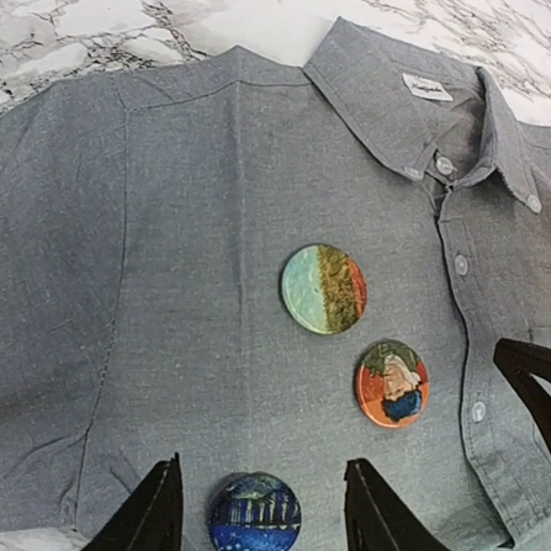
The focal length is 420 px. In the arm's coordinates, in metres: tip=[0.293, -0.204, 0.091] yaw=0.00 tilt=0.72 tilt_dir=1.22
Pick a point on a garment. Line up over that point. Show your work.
Garment: at (74, 322)
Where the gripper would land: (210, 430)
Gap right in the picture ≈ -0.058 m
Gap up in the picture ≈ 0.045 m
Picture right, in the arm's axes = (cos(yaw), sin(yaw)) = (cos(0.00), sin(0.00)) = (1.000, 0.000)
Picture up, in the arm's axes = (-sin(yaw), cos(yaw)) = (0.000, 1.000)
Move = gap right × picture right + gap up × picture up = -0.058 × (1.000, 0.000) + 0.045 × (0.000, 1.000) = (-0.058, 0.045) m
Target = tip + move = (0.293, -0.204) + (-0.058, 0.045) = (0.235, -0.159) m
Distance to move = √((-0.058)² + 0.045²) = 0.073 m
Lined up already (within 0.02 m)? 0.073 ≥ 0.02, so no
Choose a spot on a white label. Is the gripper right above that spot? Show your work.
White label: at (422, 88)
Where the gripper would land: (210, 430)
Gap right in the picture ≈ 0.142 m
Gap up in the picture ≈ 0.203 m
Picture right, in the arm's axes = (cos(yaw), sin(yaw)) = (cos(0.00), sin(0.00)) = (1.000, 0.000)
Picture up, in the arm's axes = (-sin(yaw), cos(yaw)) = (0.000, 1.000)
Move = gap right × picture right + gap up × picture up = 0.142 × (1.000, 0.000) + 0.203 × (0.000, 1.000) = (0.142, 0.203) m
Target = tip + move = (0.293, -0.204) + (0.142, 0.203) = (0.435, -0.001) m
Distance to move = √(0.142² + 0.203²) = 0.248 m
Lined up (within 0.02 m)? 0.248 ≥ 0.02, so no
